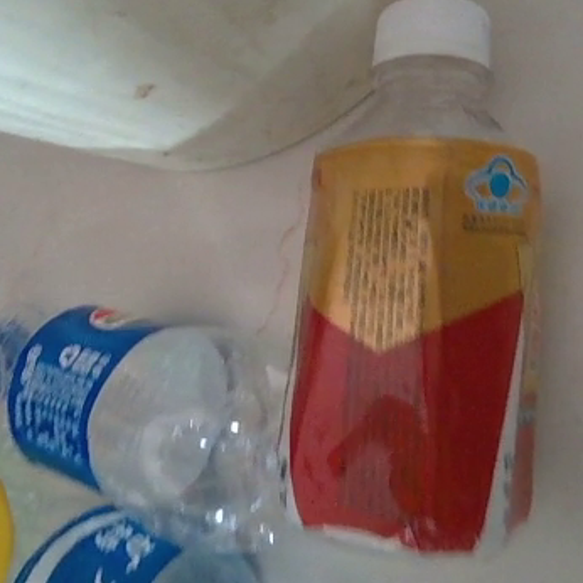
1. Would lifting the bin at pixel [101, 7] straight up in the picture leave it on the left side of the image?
yes
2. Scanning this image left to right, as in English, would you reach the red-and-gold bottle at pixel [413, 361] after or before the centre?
after
